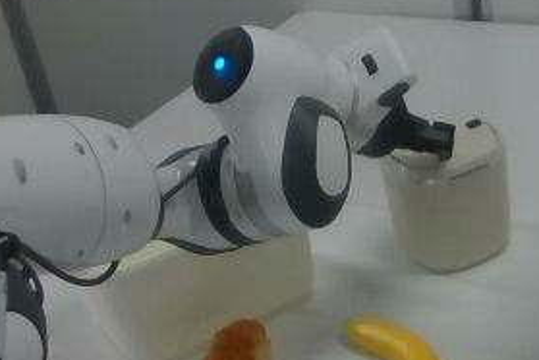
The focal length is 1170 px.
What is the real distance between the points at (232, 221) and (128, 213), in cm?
21.9
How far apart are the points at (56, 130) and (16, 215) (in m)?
0.075
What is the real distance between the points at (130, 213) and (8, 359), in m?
0.166
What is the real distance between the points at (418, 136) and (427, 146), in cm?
5.8
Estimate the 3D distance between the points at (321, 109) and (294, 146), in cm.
4.8
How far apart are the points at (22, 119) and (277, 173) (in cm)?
24.9
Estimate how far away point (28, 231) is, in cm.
74.6
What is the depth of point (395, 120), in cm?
114.1
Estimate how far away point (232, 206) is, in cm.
101.2
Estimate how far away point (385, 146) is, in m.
1.152
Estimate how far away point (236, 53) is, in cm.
97.8
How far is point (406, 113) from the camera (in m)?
1.158
